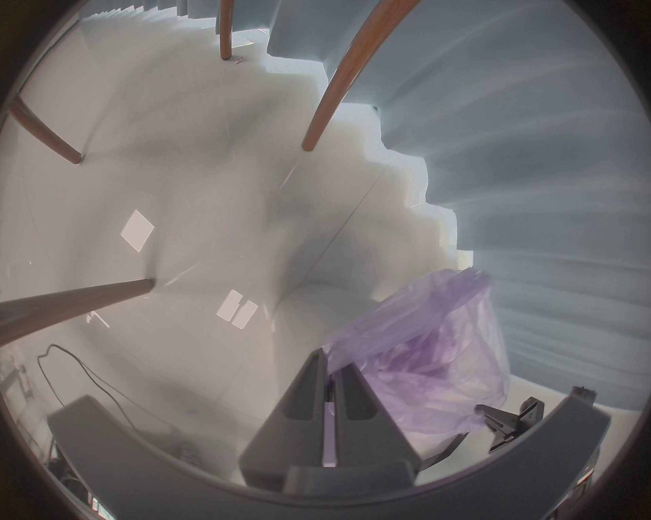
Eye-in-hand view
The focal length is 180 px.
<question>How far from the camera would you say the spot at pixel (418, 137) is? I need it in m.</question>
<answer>about 0.299 meters</answer>
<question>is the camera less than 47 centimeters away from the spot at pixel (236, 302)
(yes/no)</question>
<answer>yes</answer>
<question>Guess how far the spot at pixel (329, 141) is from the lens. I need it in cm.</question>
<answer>about 35.0 centimeters</answer>
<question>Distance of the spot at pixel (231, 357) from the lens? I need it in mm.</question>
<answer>about 302 millimeters</answer>
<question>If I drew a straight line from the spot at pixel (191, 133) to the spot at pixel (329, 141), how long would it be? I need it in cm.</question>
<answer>about 29.2 centimeters</answer>
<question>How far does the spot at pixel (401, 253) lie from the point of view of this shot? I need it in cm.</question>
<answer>about 44.2 centimeters</answer>
